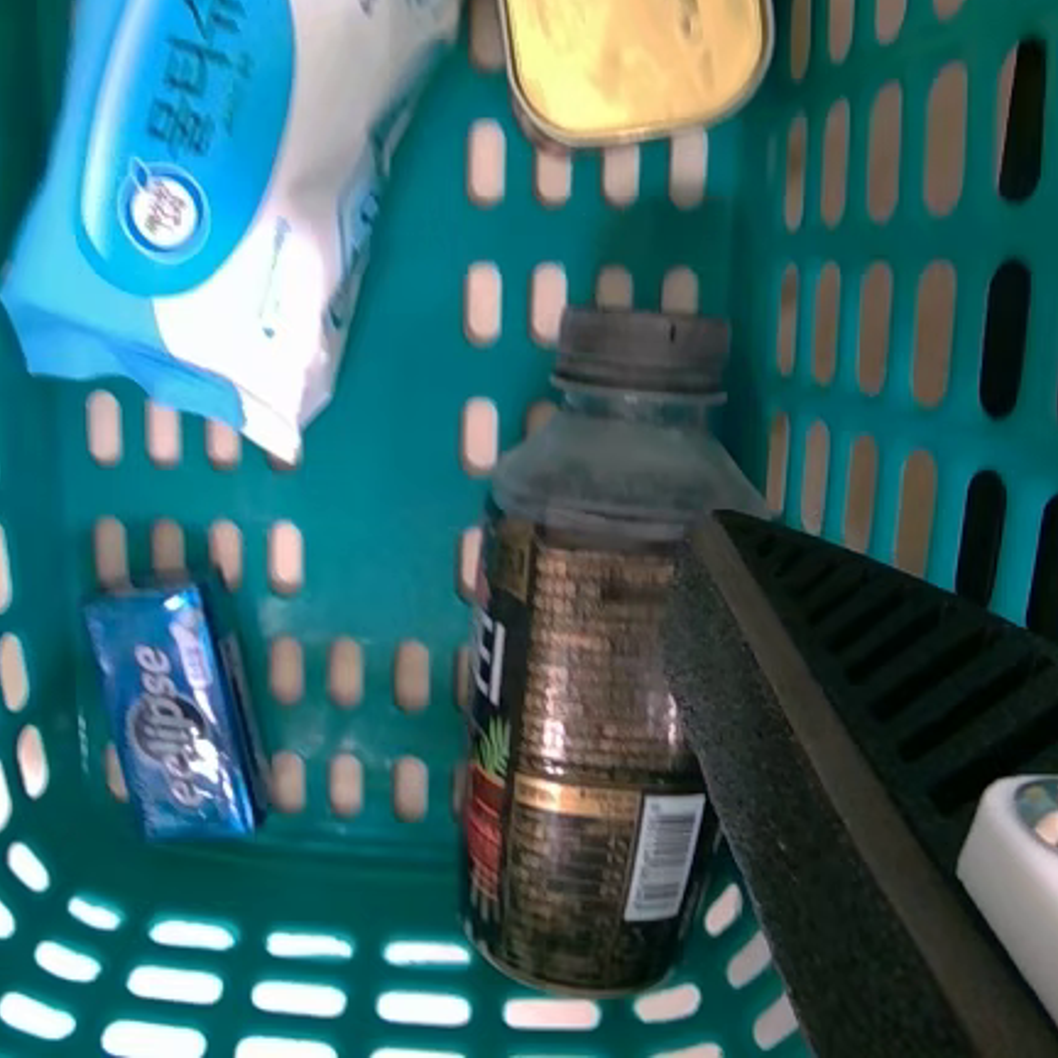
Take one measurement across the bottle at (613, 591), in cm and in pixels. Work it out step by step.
Real size ~ 16.1 cm
Edge pixels: (559, 991), (652, 314)
Size in the image = sqrt((652 - 559)**2 + (991 - 314)**2) = 683 px
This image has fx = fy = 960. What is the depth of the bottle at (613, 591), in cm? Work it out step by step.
Depth = focal length * real size / size in the image = 960 * 16.1 / 683 = 22.6 cm
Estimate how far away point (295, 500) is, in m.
0.28
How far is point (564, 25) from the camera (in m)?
0.20
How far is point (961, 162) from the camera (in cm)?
16.0
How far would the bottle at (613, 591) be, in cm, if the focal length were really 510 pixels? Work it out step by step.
Depth = focal length * real size / size in the image = 510 * 16.1 / 683 = 12.0 cm
